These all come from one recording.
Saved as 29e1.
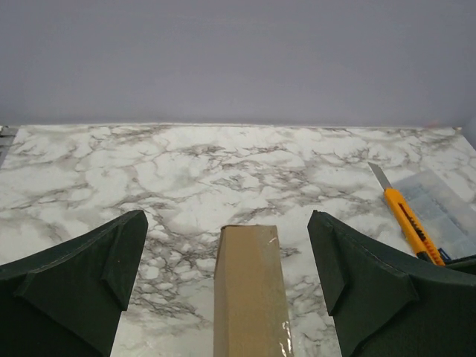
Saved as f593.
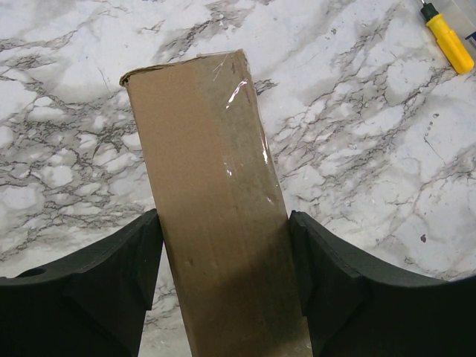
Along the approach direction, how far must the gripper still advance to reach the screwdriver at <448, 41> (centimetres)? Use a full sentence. The fingertips would draw even with the screwdriver at <448, 41> after a forward move of 28.8 cm.
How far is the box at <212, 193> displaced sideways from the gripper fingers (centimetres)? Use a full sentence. The side offset from the fingertips to the box at <212, 193> works out to 0.7 cm to the left.
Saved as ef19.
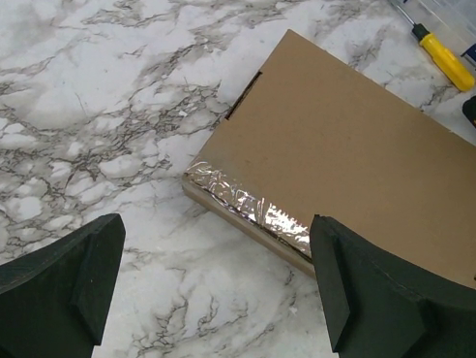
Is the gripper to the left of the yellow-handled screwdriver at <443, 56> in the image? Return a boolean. True
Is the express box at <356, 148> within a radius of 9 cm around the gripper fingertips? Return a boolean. False
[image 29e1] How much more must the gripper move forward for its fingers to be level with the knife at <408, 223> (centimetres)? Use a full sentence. The axial distance from the jaws to the knife at <408, 223> is 11.8 cm.
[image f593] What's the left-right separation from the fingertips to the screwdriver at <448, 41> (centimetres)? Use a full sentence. The TCP must translate sideways to align with the screwdriver at <448, 41>, by 26.9 cm to the right.
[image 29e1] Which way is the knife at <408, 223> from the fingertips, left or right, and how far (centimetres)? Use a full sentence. Laterally, the knife at <408, 223> lies away from the gripper tips by 22.4 cm to the right.
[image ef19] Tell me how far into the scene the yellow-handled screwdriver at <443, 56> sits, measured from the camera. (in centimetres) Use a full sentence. The yellow-handled screwdriver at <443, 56> lies at roughly 45.1 cm from the camera.
